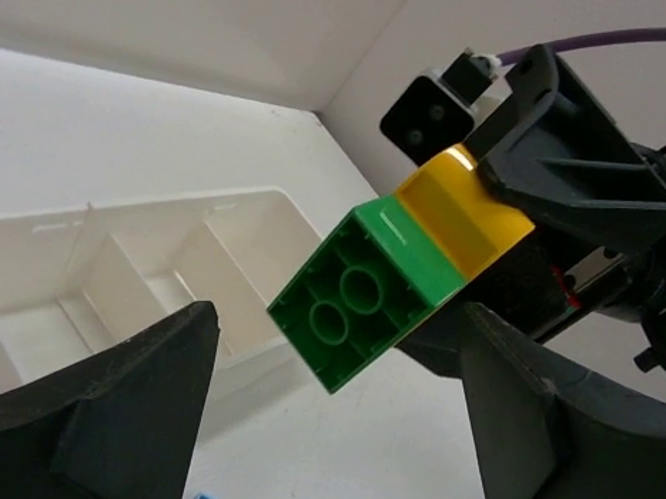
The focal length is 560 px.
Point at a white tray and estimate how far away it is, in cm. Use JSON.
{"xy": [43, 288], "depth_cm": 38.3}
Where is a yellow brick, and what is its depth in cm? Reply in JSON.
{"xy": [474, 230], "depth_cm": 14.3}
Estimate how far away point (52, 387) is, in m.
0.086
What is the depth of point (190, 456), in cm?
12.5
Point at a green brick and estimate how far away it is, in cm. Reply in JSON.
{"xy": [372, 281], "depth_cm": 14.6}
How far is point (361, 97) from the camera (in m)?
0.953
